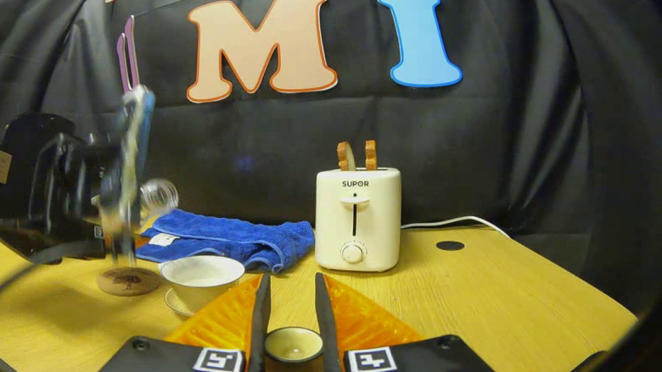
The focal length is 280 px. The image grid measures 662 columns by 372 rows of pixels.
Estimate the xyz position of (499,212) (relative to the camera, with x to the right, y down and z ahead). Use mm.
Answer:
(407, 81, 560)

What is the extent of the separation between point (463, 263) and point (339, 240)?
217 millimetres

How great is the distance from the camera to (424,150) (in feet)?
1.821

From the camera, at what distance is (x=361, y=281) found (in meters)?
0.367

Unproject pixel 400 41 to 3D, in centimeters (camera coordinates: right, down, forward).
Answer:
(16.7, -36.1, 51.2)

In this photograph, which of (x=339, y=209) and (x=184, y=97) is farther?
(x=184, y=97)

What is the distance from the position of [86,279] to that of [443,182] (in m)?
0.701

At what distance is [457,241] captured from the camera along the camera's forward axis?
0.499 meters

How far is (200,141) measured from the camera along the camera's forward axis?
624mm

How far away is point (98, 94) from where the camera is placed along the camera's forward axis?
658mm

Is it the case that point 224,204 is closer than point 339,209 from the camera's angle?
No

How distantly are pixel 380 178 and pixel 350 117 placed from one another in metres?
0.264

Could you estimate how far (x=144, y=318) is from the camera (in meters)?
0.214

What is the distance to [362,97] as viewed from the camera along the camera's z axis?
556mm

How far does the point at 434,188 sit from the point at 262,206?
0.412 m

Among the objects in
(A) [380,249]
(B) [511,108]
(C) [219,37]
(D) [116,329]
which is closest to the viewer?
(D) [116,329]

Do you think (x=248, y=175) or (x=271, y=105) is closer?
(x=271, y=105)

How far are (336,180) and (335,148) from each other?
231 millimetres

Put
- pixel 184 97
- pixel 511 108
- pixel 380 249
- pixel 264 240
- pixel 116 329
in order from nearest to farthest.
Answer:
1. pixel 116 329
2. pixel 380 249
3. pixel 264 240
4. pixel 511 108
5. pixel 184 97

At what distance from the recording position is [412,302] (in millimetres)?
296

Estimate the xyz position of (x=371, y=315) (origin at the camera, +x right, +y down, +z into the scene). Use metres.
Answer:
(0.019, 0.063, 0.102)

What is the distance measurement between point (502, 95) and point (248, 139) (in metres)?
0.613

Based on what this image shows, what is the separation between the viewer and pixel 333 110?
0.571 meters
